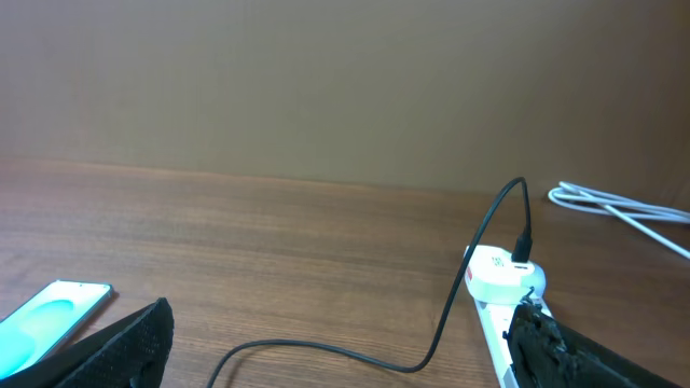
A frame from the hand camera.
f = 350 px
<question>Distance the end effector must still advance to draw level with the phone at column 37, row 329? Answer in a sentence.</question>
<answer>Along the gripper's pointing direction, the phone at column 37, row 329 lies ahead of the fingertips by 15.5 centimetres.</answer>
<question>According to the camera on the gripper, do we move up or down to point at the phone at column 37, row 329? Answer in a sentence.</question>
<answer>In the gripper's camera frame, the direction toward the phone at column 37, row 329 is down.</answer>
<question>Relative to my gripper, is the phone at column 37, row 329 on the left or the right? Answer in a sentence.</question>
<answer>Horizontally, the phone at column 37, row 329 is offset from the gripper to the left.</answer>
